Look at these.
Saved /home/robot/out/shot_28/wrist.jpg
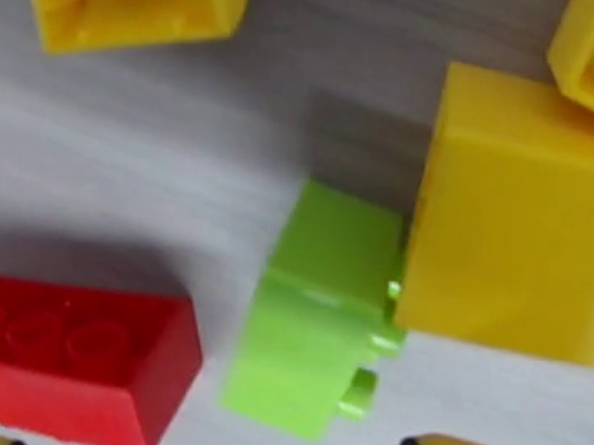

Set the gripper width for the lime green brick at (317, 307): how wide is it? 2.3cm
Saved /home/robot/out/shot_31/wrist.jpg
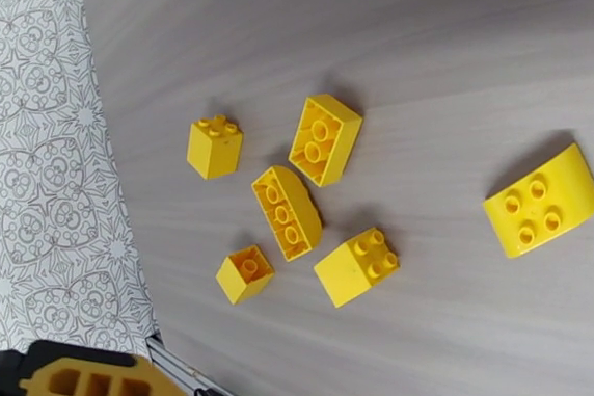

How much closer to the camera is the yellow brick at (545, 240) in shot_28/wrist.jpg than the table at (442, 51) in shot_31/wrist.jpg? 11.0cm
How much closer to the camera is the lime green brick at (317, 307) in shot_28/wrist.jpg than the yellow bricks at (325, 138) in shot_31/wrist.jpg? 15.7cm
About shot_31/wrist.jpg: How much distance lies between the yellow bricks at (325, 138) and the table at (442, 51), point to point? 9.0cm
